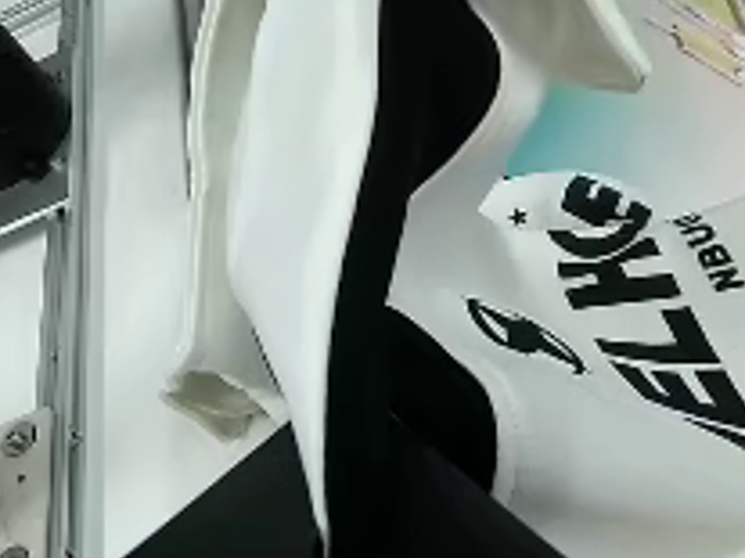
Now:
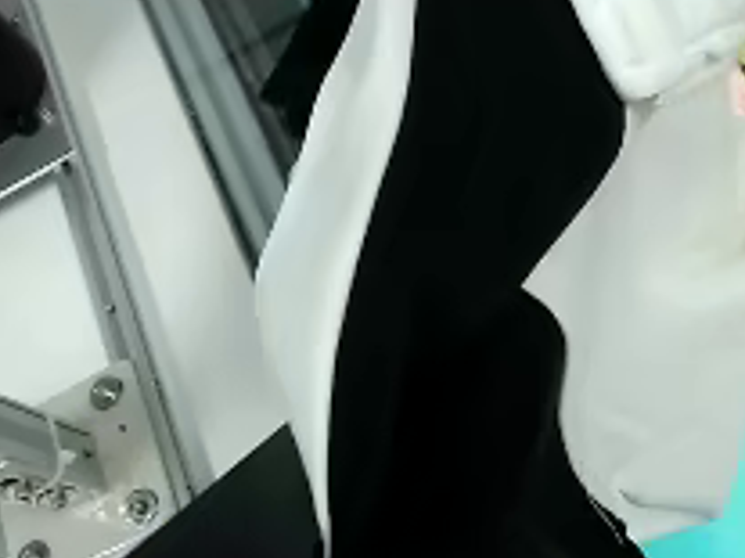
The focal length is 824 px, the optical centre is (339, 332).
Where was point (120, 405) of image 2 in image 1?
[27, 454]
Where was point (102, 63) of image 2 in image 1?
[126, 126]
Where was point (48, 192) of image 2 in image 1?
[41, 239]
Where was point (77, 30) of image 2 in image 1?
[114, 96]
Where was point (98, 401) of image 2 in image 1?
[9, 446]
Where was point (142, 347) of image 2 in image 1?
[71, 398]
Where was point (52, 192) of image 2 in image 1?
[42, 239]
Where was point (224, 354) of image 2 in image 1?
[147, 418]
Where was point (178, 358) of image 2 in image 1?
[102, 415]
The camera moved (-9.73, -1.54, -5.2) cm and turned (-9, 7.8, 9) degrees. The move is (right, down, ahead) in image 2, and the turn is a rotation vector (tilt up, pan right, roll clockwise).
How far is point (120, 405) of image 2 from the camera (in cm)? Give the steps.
Same point in image 1: (27, 454)
Lens distortion: small
With the camera's turn undone = (27, 454) rotated by (9, -7.8, -9) degrees = (-88, 386)
Shift in x = -88 - 120 = -208 px
Pixels from centre = -88 - 339 = -427 px
Depth = (focal length * move right - pixels from centre * move ahead) / shift = (824 * (-9.73) - (-427) * (-5.2)) / (-208) = (-8017.52 - 2220.4) / (-208) = -10237.92 / (-208) = 49.2 cm
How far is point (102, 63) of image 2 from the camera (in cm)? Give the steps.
Same point in image 1: (126, 126)
Lens distortion: small
With the camera's turn undone = (126, 126) rotated by (9, -7.8, -9) degrees = (-58, 17)
Shift in x = -58 - 102 = -160 px
Pixels from centre = -58 - 339 = -397 px
Depth = (focal length * move right - pixels from centre * move ahead) / shift = (824 * (-9.73) - (-397) * (-5.2)) / (-160) = (-8017.52 - 2064.4) / (-160) = -10081.92 / (-160) = 63.0 cm
